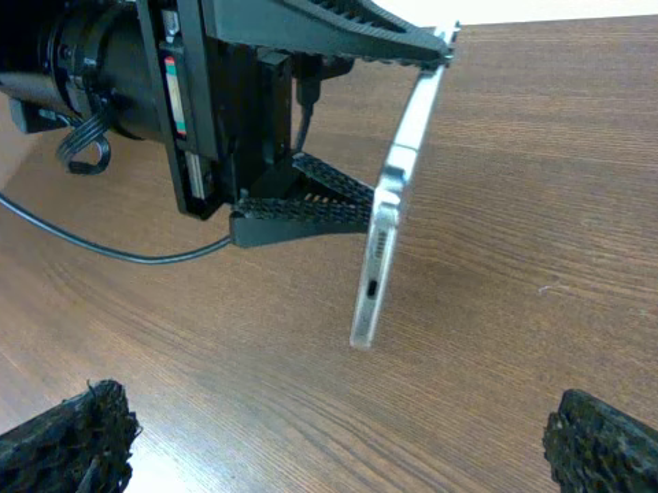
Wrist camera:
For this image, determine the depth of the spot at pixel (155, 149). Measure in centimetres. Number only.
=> 62
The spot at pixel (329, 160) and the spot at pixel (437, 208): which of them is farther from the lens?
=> spot at pixel (329, 160)
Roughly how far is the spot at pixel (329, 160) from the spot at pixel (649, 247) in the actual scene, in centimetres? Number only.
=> 28
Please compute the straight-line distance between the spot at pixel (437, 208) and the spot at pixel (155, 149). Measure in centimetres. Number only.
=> 43
